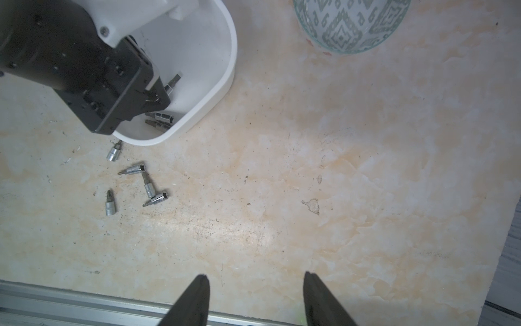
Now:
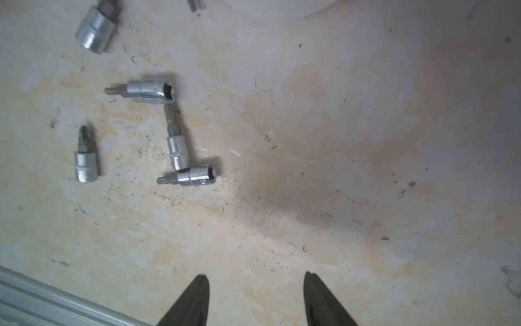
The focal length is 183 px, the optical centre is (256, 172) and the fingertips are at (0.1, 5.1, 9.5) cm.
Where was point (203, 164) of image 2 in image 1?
[161, 192]
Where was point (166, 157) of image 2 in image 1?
[145, 194]
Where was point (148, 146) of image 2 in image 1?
[137, 191]
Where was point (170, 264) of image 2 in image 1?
[155, 252]
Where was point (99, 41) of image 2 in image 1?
[114, 157]
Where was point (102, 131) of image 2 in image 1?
[116, 191]
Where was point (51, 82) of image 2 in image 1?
[94, 176]
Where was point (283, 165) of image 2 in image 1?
[195, 183]
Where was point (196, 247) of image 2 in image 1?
[167, 237]
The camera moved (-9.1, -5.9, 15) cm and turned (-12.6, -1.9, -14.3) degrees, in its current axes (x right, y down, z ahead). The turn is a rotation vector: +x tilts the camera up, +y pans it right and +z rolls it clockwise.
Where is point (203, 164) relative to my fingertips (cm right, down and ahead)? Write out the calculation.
In image 1: (161, 192)
Lens distortion: small, but non-square pixels can throw off triangulation
Depth by eye ≈ 11.4 cm
Right of the camera = (x − centre x) × depth ÷ focal length = (203 − 256) × 11.4 ÷ 183 = -3.3 cm
Down from the camera = (y − centre y) × depth ÷ focal length = (164 − 172) × 11.4 ÷ 183 = -0.5 cm
Offset = (right, down, depth) − fingertips = (-3.3, -0.5, 11.4) − (0.1, 5.1, 9.5) = (-3.4, -5.6, 1.9) cm
Between the fingers? no
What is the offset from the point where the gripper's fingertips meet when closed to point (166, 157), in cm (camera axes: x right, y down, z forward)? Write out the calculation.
In image 1: (145, 194)
Lens distortion: small, but non-square pixels can throw off triangulation
Depth by eye ≈ 11.6 cm
Right of the camera = (x − centre x) × depth ÷ focal length = (166 − 256) × 11.6 ÷ 183 = -5.7 cm
Down from the camera = (y − centre y) × depth ÷ focal length = (157 − 172) × 11.6 ÷ 183 = -1.0 cm
Offset = (right, down, depth) − fingertips = (-5.7, -1.0, 11.6) − (0.1, 5.1, 9.5) = (-5.8, -6.1, 2.1) cm
Between the fingers? no
